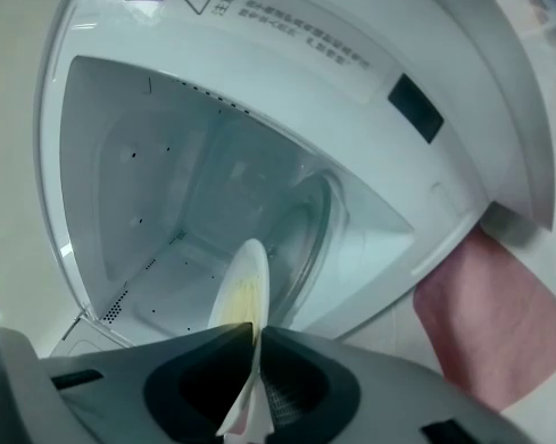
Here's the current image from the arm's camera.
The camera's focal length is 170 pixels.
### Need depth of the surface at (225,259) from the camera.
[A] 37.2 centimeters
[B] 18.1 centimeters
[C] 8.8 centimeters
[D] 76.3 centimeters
[A] 37.2 centimeters

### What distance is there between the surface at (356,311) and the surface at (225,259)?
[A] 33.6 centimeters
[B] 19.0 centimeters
[A] 33.6 centimeters

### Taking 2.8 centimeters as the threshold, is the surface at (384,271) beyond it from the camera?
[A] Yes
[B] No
[A] Yes

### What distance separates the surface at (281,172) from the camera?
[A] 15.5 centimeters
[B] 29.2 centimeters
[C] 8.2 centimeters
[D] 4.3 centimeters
[B] 29.2 centimeters

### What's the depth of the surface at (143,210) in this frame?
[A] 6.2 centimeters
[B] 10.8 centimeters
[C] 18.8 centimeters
[C] 18.8 centimeters

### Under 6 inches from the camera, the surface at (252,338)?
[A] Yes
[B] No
[A] Yes

